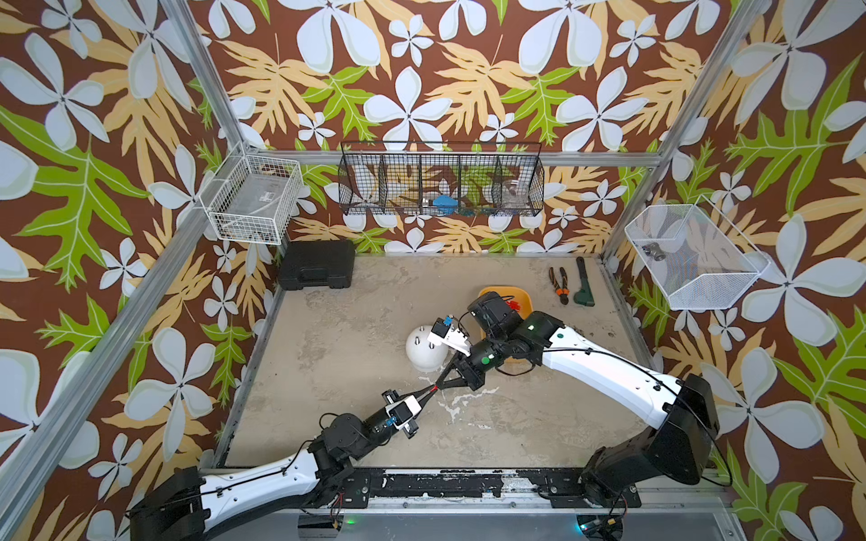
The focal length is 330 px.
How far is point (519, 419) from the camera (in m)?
0.863
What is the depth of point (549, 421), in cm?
85.7
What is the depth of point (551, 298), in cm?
111.3
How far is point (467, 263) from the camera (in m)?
1.215
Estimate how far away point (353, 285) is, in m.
1.145
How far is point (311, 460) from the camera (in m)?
0.601
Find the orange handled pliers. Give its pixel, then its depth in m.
(563, 292), 1.110 m
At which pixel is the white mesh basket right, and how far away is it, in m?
(670, 239), 0.916 m
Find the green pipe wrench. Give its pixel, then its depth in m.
(584, 296), 1.102 m
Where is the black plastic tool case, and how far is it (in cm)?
(320, 263), 120.6 cm
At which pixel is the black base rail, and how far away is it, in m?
(560, 488), 0.740 m
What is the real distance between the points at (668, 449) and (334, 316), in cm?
89.2
